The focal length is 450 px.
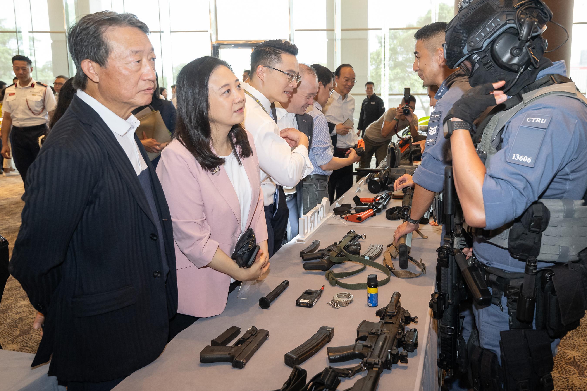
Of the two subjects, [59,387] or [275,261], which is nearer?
[59,387]

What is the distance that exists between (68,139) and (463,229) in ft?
4.78

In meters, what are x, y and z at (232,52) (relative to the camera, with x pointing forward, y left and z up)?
(10.06, 1.37, 3.23)

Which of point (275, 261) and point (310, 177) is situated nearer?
point (275, 261)

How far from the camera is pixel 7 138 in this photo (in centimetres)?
641

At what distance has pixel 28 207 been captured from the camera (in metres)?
1.19

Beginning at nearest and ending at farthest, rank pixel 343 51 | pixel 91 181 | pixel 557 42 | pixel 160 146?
1. pixel 91 181
2. pixel 160 146
3. pixel 557 42
4. pixel 343 51

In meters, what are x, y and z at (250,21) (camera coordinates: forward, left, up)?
(9.80, 0.95, 3.85)

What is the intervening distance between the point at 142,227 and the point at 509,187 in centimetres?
107

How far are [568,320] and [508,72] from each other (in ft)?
2.59

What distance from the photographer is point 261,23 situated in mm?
9799

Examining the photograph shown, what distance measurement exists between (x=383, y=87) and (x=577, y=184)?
8.87 meters

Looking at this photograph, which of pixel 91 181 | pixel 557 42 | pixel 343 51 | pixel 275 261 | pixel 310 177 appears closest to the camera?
pixel 91 181

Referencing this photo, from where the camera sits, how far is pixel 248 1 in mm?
9745

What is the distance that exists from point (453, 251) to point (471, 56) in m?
0.66

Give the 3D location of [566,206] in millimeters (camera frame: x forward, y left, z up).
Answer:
(1322, -822, -33)

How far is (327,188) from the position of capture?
360 centimetres

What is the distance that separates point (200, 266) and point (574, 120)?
128cm

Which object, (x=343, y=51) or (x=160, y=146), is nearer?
(x=160, y=146)

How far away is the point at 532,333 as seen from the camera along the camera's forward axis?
4.54 ft

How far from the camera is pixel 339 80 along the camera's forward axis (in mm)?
5479

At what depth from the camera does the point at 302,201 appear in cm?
342

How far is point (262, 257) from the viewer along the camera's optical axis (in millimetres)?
1791
